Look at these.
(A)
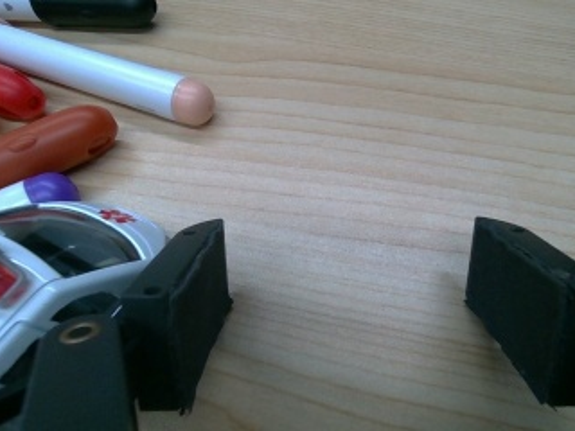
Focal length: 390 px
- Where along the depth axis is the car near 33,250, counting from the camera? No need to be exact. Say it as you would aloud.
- Nine centimetres.
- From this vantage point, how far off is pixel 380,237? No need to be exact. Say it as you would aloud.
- Twelve centimetres.
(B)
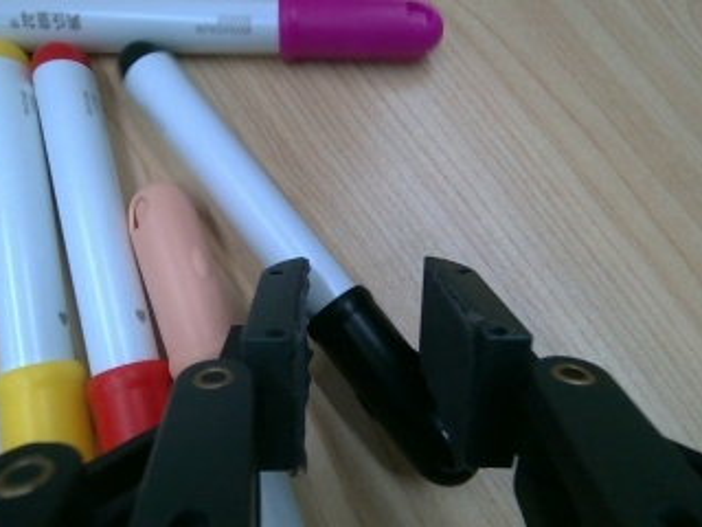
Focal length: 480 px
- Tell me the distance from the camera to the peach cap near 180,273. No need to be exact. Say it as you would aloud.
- Eleven centimetres.
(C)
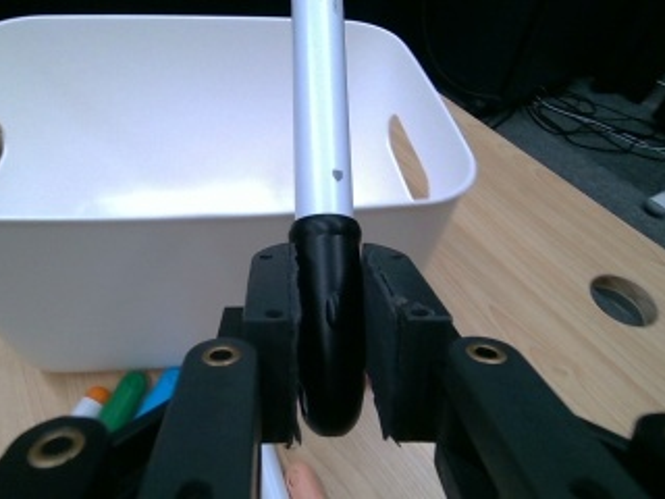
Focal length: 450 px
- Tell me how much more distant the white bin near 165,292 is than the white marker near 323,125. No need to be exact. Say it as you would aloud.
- Eleven centimetres.
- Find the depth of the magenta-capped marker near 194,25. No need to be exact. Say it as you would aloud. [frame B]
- Thirteen centimetres.
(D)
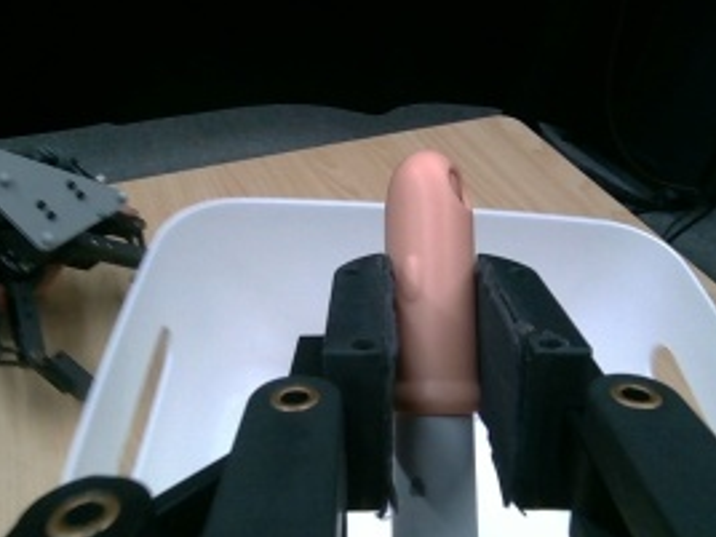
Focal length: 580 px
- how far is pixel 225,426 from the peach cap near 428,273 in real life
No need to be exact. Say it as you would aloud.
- Twenty-eight centimetres.
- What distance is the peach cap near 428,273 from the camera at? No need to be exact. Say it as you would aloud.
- Ten centimetres.
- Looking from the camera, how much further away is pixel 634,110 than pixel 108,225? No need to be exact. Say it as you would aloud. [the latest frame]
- One hundred sixteen centimetres.
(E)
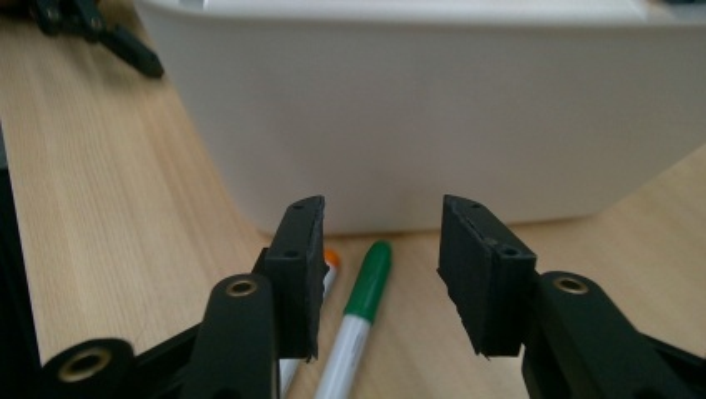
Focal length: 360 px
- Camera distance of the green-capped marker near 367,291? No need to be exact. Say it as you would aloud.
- Nineteen centimetres.
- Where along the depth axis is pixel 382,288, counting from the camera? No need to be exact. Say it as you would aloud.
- Twenty centimetres.
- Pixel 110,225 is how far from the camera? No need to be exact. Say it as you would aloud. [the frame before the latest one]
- Forty centimetres.
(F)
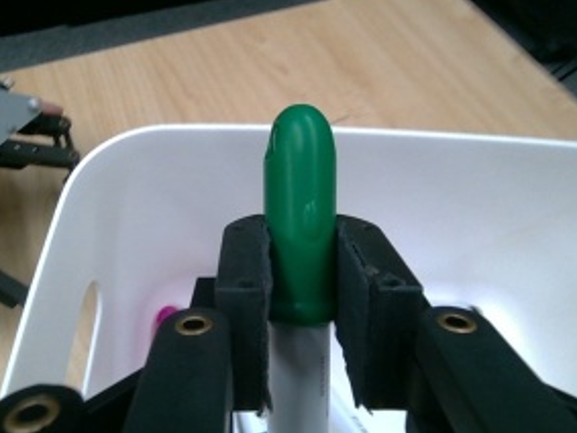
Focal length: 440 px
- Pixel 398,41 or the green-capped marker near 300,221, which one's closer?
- The green-capped marker near 300,221.
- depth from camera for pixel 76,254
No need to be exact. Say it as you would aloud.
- Sixteen centimetres.
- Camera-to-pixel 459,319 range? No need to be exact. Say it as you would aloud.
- Seven centimetres.
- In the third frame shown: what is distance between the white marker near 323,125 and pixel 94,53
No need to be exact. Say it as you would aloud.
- Twenty-six centimetres.
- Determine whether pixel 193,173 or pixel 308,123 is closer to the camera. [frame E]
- Pixel 308,123.
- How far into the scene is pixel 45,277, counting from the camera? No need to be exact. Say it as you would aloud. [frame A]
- Eight centimetres.
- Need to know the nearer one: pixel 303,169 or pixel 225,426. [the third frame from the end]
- Pixel 225,426.
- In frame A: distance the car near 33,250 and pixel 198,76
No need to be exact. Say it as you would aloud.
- Nine centimetres.
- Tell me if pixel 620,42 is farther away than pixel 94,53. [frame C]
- Yes.
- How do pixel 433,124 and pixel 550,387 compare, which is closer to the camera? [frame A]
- Pixel 550,387.
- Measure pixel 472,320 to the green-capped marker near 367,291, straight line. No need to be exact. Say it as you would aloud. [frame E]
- Eleven centimetres.
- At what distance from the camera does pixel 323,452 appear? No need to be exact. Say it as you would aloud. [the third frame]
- Twenty-six centimetres.
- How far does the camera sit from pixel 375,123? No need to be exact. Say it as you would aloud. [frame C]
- Thirty-three centimetres.
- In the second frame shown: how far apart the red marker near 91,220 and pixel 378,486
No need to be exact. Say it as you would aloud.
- Nine centimetres.
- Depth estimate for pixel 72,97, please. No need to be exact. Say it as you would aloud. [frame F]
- Thirty-seven centimetres.
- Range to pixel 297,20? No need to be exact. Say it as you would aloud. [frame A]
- Seventeen centimetres.
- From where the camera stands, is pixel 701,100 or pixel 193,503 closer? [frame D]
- Pixel 193,503.
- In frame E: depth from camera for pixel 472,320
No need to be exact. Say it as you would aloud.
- Eight centimetres.
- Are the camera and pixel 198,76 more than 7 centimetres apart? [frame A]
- Yes.
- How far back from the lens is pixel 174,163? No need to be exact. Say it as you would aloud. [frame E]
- Twenty-four centimetres.
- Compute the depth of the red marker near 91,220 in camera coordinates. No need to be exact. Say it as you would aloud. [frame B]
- Eleven centimetres.
